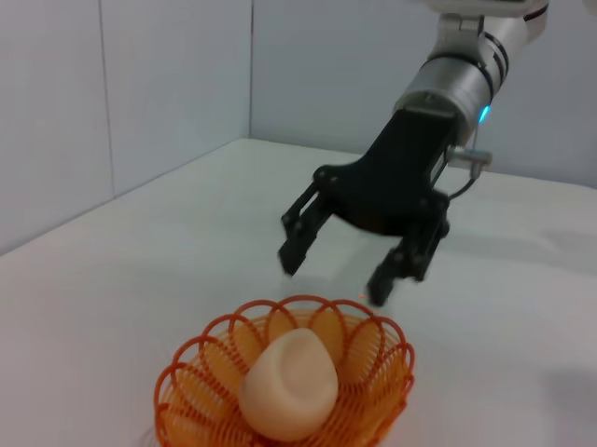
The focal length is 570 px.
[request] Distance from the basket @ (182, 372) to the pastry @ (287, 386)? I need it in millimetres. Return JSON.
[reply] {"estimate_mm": 64}
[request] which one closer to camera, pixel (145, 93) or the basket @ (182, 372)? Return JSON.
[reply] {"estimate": "basket @ (182, 372)"}
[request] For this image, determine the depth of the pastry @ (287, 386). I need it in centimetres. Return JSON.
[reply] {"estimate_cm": 31.9}
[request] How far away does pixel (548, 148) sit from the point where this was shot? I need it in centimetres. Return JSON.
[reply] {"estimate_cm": 89.8}
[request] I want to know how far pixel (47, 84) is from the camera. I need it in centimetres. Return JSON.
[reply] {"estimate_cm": 56.8}
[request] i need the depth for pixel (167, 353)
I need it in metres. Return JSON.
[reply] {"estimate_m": 0.425}
